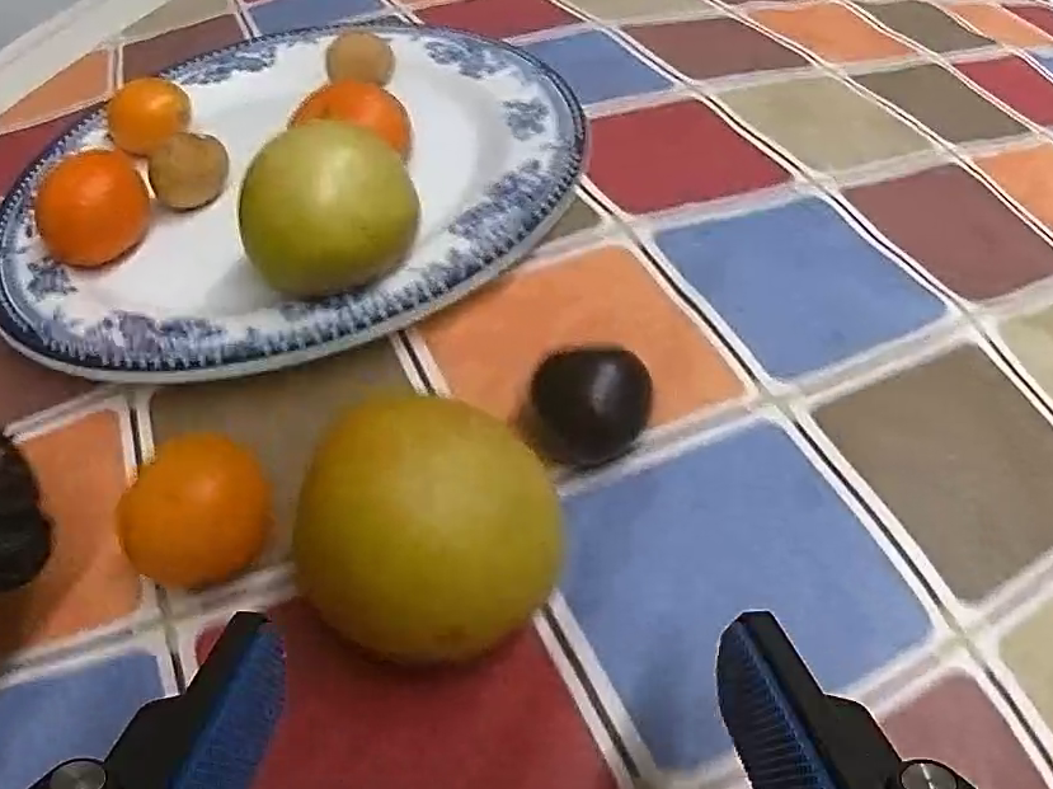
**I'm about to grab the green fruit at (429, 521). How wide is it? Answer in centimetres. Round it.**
5 cm

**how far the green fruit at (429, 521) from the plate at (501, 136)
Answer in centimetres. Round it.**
17 cm

